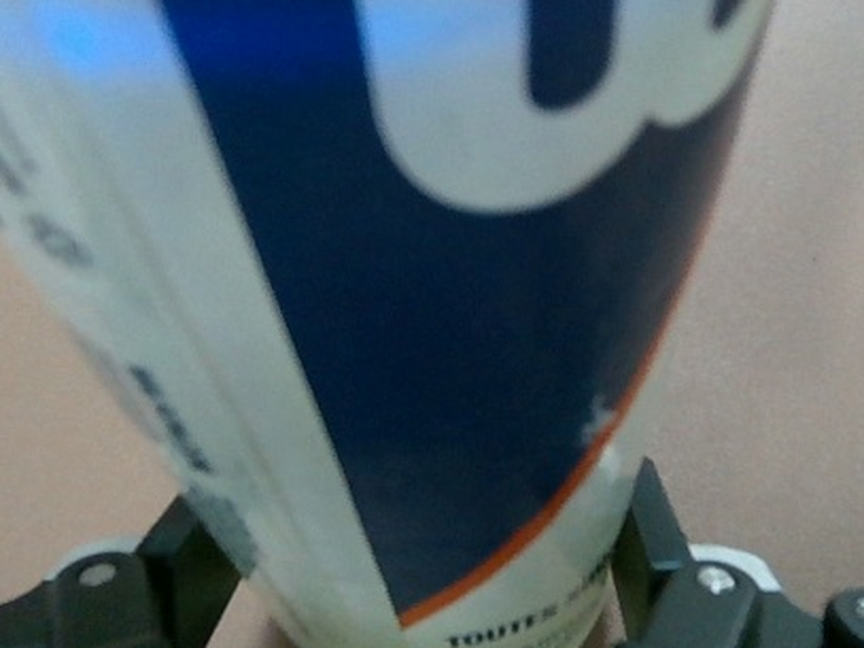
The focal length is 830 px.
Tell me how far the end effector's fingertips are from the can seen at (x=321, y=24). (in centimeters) About 13.5 cm.
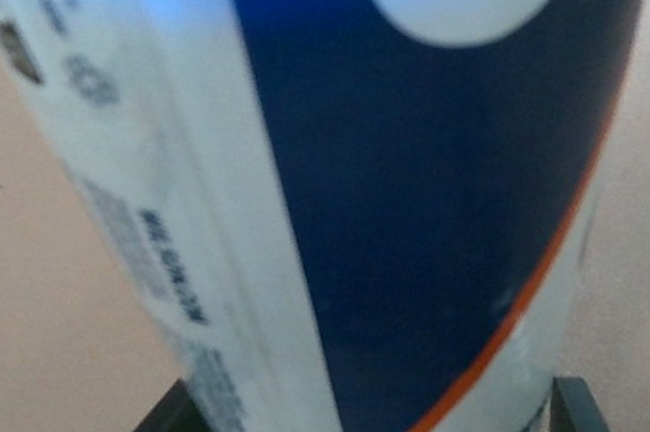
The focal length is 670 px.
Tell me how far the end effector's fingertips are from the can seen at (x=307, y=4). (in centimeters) About 13.0 cm.
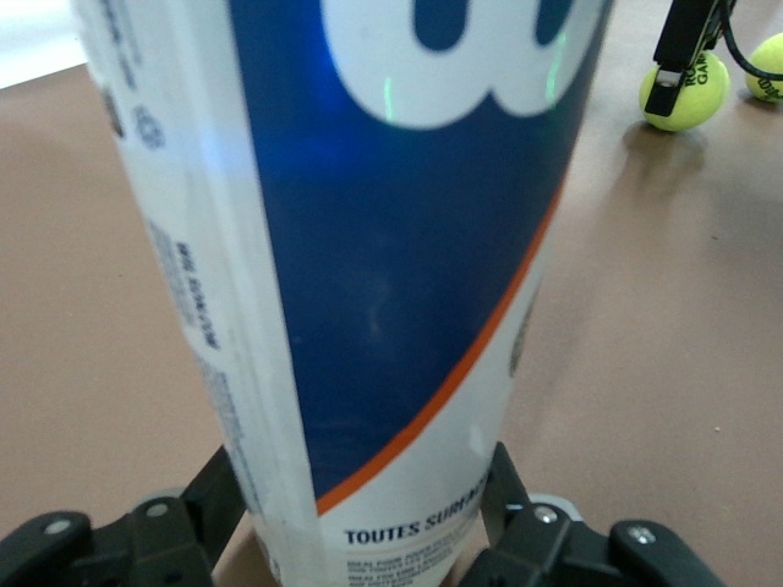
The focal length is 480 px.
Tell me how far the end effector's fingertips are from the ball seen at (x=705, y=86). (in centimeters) About 42.7 cm.
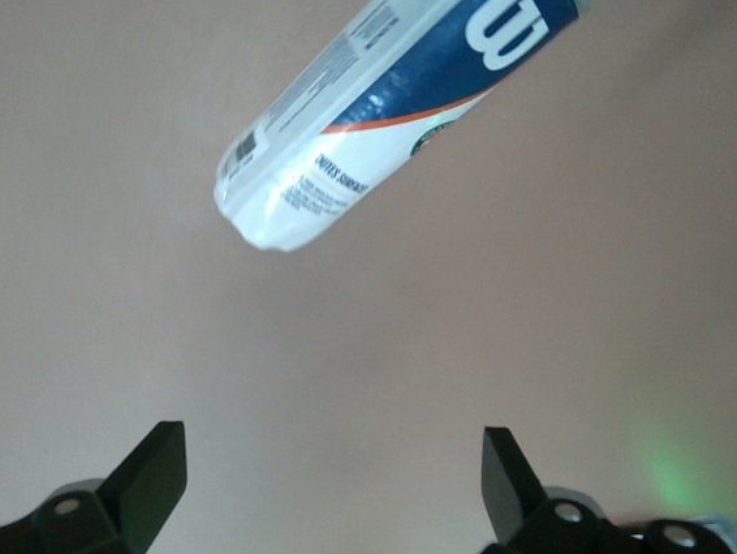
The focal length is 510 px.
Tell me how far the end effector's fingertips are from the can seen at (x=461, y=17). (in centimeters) About 18.5 cm.
